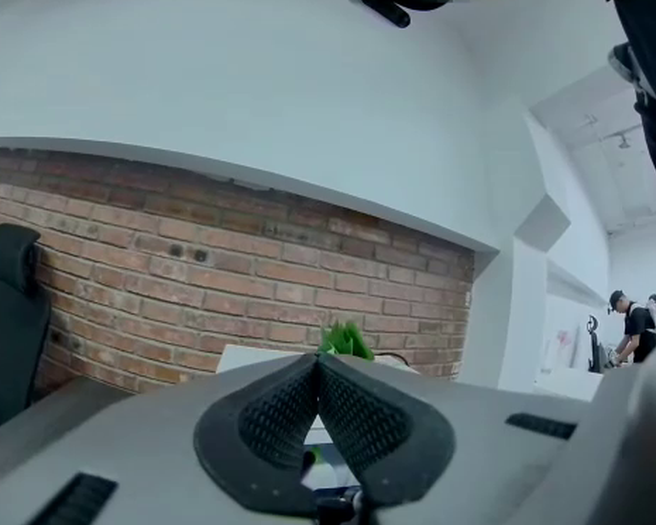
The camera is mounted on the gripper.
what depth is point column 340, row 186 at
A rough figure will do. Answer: 51 centimeters.
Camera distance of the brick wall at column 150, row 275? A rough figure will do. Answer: 47 centimeters.
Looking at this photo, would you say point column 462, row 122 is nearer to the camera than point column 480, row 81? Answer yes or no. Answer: Yes.
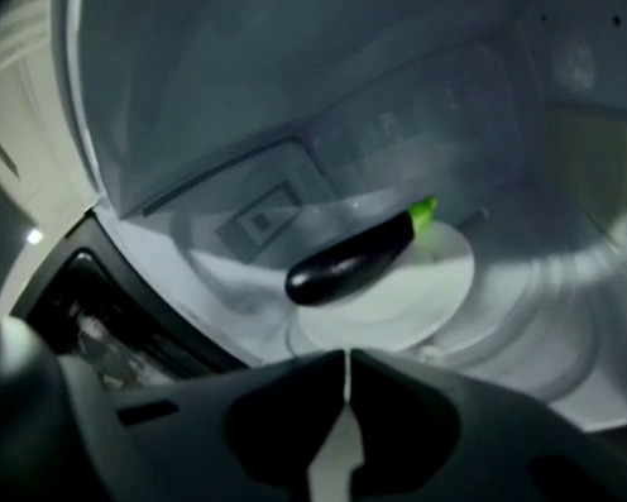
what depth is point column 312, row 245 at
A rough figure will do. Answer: 27 centimeters.
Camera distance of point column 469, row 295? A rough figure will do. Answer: 10 centimeters.
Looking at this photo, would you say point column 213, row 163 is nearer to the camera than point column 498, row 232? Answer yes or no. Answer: No.
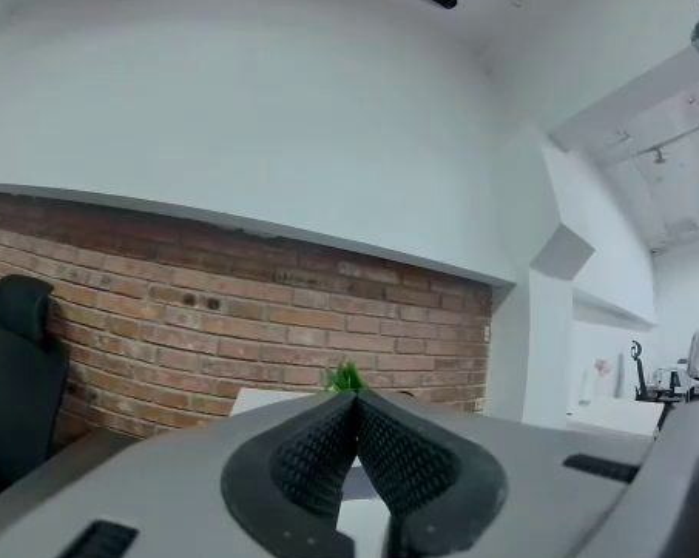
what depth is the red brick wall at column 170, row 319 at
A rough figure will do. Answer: 55 centimeters.
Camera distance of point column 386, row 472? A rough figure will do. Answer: 8 centimeters.
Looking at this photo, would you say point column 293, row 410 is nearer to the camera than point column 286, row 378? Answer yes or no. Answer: Yes.
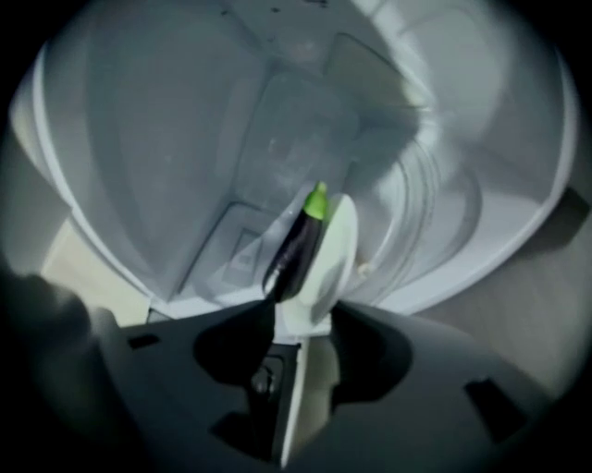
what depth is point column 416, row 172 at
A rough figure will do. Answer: 7 centimeters.
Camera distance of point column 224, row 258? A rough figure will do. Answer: 22 centimeters.
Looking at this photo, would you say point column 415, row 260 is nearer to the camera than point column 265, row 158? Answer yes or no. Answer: Yes.
